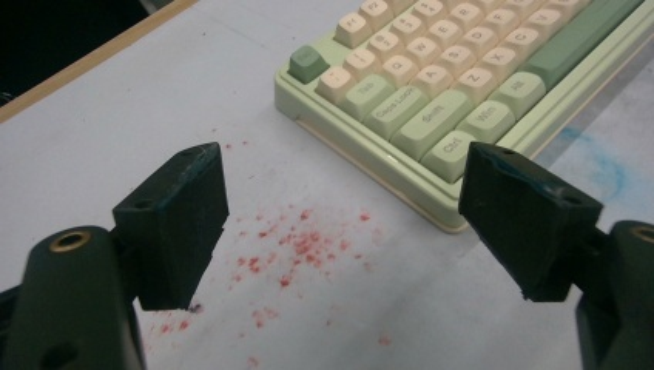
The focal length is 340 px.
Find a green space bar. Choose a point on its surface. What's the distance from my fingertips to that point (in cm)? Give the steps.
Where the fingertips would meet: at (342, 171), depth: about 10.8 cm
Green space bar: at (573, 42), depth: about 16.4 cm
Ahead = object depth - fingertip depth = 16.4 - 10.8 = 5.6 cm
Right of the fingertips: about 11.6 cm
Down from the fingertips: about -6.6 cm
Total distance = sqrt(ahead^2 + right^2 + down^2) = sqrt(5.6^2 + 11.6^2 + (-6.6)^2) = 14.5 cm
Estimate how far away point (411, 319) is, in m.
0.137
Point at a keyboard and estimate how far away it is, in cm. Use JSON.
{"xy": [432, 74], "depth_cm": 17.1}
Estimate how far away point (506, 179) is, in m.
0.086
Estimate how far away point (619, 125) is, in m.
0.163
